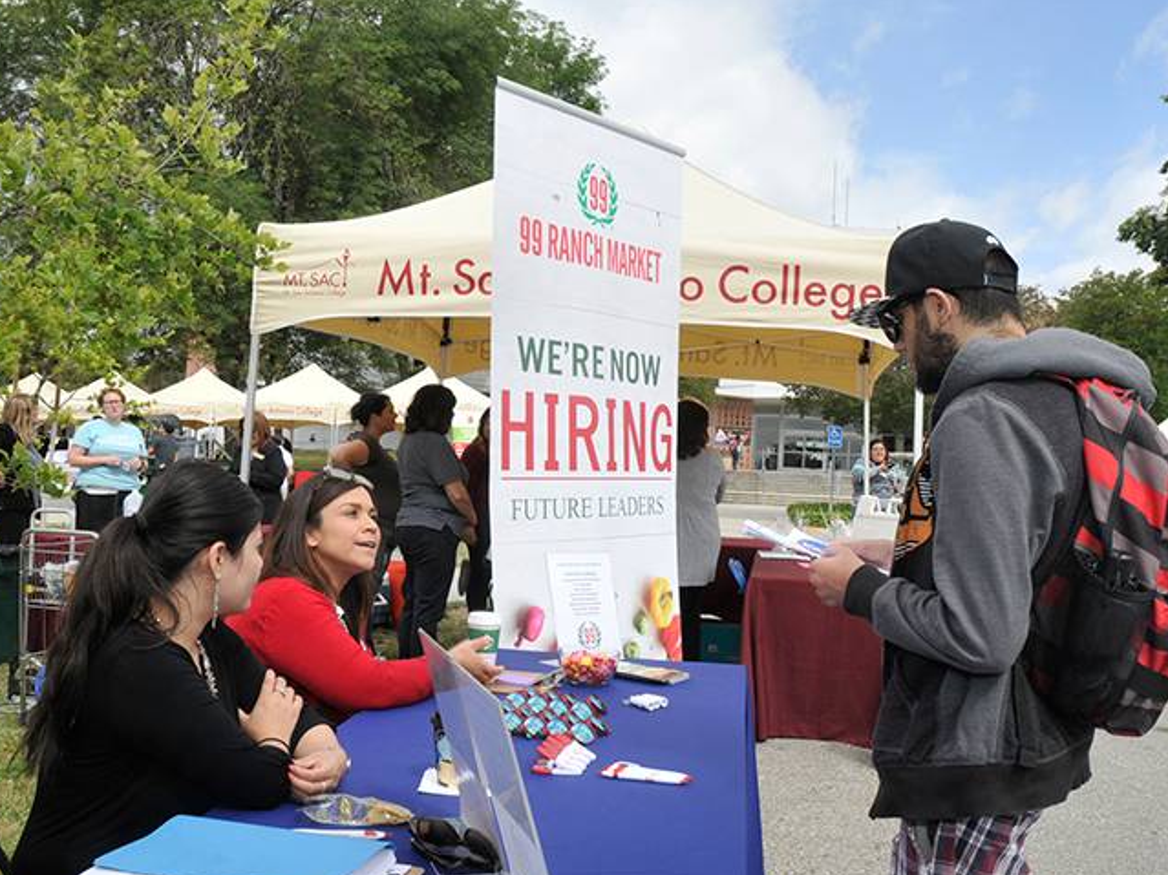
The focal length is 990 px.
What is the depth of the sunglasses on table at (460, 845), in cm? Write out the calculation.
Edge pixels: (412, 844), (499, 852)
Physical size ≈ 12.5 cm
Apparent size = √((499 − 412)² + (852 − 844)²) = 87 px
Depth = focal length × physical size / apparent size = 990 × 12.5 / 87 = 142.2 cm
